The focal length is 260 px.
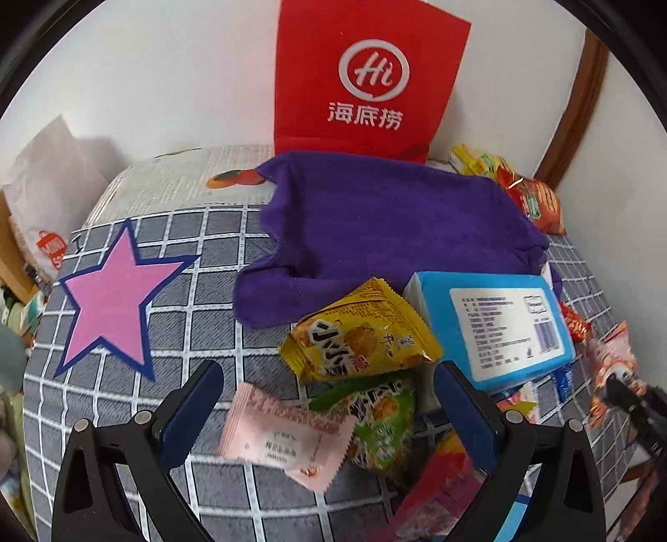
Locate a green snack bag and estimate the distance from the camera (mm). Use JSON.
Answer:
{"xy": [375, 417], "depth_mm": 125}

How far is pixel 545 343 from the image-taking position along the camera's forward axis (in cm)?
14.0

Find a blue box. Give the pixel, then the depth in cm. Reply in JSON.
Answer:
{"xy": [496, 325], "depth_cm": 14.2}

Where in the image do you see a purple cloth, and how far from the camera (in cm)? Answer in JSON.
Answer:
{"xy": [388, 221], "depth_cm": 27.2}

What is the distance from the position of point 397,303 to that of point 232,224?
180 mm

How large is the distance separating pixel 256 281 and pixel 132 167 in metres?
0.380

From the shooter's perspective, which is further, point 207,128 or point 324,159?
point 207,128

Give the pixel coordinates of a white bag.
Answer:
(50, 196)

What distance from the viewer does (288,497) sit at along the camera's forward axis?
11.8 cm

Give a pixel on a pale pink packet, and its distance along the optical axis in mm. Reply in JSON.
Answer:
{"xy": [284, 438], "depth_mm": 127}

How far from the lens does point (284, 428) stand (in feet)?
0.432

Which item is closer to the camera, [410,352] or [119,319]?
[410,352]

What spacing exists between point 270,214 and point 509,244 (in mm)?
315

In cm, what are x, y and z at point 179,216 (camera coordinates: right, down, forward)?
(-16.3, -8.0, 23.6)

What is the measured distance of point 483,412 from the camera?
6.6 centimetres

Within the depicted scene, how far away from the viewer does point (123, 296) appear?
0.179m

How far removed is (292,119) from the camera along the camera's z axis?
26.2 cm

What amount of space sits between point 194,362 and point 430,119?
38.2cm

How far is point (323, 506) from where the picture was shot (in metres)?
0.117

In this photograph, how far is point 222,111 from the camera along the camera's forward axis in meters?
0.311

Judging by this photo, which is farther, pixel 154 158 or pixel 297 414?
pixel 154 158

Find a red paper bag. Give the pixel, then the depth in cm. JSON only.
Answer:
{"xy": [367, 79], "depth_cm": 22.1}

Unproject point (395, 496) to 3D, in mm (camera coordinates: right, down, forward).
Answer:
(44, 136, 123)
